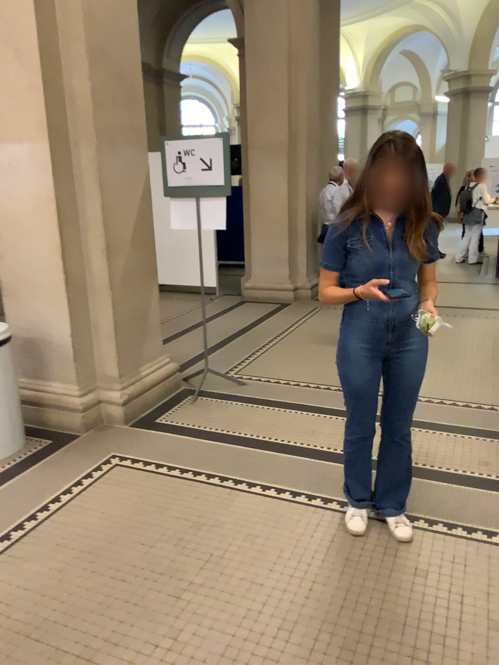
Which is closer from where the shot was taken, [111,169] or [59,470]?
[59,470]

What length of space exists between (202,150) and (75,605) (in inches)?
113

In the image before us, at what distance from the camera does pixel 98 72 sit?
3225 millimetres

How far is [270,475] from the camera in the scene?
2.90 m

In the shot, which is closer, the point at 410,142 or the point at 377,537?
the point at 410,142

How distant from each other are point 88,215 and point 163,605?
222 centimetres

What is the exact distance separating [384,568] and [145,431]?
1.77m

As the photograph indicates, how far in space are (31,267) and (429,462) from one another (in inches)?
102

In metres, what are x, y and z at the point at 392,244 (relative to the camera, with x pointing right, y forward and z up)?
(0.54, 2.11, 0.33)

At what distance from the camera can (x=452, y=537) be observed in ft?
7.70

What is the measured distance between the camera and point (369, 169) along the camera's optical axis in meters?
2.02

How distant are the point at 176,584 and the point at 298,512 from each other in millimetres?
692

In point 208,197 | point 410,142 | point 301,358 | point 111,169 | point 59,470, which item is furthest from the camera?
point 301,358

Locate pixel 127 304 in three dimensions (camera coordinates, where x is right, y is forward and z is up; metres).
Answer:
(-0.83, 3.69, 0.18)

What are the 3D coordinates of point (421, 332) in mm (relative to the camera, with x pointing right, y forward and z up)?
(667, 2156, -8)

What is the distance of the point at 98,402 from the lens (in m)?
3.57

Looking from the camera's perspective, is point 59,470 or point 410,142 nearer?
point 410,142

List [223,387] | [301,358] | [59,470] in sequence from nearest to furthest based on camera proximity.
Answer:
1. [59,470]
2. [223,387]
3. [301,358]

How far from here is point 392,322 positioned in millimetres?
2154

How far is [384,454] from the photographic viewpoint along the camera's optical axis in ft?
7.83

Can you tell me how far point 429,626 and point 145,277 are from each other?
2.72 metres

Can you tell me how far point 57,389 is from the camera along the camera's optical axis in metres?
3.49

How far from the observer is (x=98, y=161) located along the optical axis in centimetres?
327
